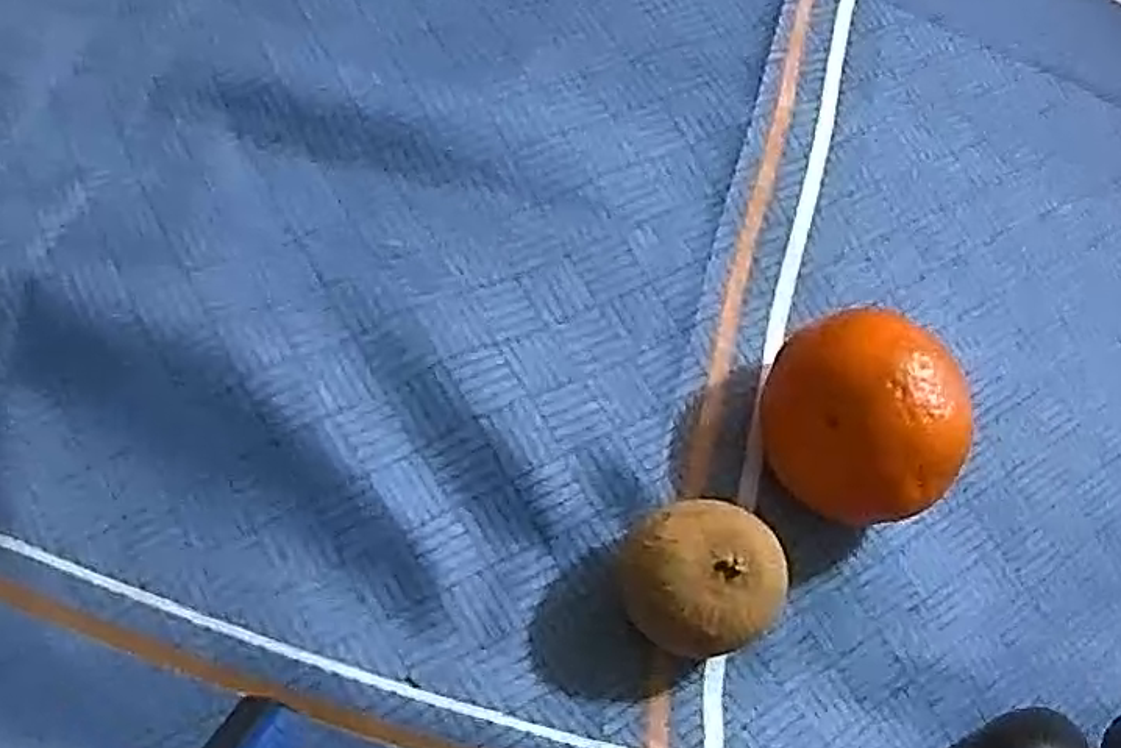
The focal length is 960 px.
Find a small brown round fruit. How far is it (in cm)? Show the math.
Pixel: (697, 569)
Edge pixels: (621, 597), (783, 557)
Size in pixels = sqrt((783 - 621)^2 + (597 - 557)^2) = 167 px
Physical size ≈ 2.6 cm
Distance from the camera = focal length * physical size / size in pixels = 960 * 2.6 / 167 = 14.9 cm
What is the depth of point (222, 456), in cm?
14.3
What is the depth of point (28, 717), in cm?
12.2
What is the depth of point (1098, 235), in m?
0.21
